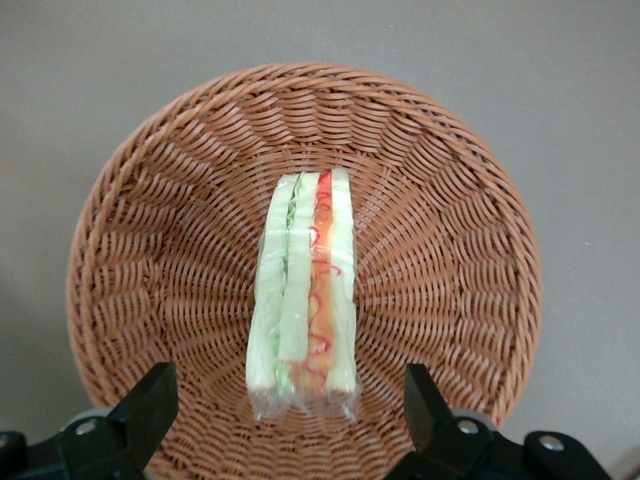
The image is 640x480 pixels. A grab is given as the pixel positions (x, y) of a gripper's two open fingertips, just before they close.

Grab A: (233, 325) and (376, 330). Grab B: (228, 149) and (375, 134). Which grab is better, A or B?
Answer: A

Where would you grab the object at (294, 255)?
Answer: [[239, 320], [371, 324]]

